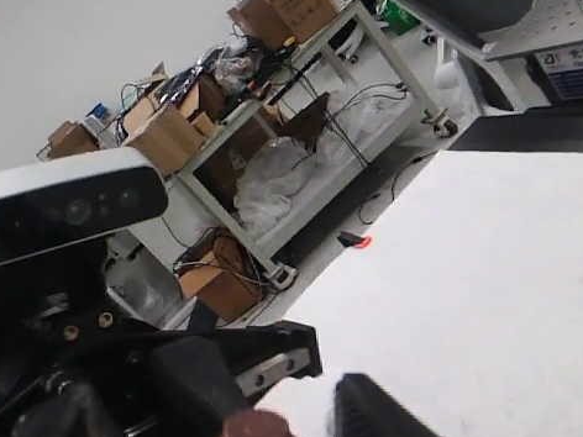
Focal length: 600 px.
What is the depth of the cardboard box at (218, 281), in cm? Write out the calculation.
Actual size: about 30.0 cm
Edge pixels: (202, 255), (240, 315)
Size in the image = sqrt((240 - 202)^2 + (315 - 255)^2) = 71 px
Depth = focal length * actual size / size in the image = 600 * 30.0 / 71 = 253.5 cm
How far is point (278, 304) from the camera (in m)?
2.355
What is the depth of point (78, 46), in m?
3.370
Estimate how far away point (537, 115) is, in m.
0.677
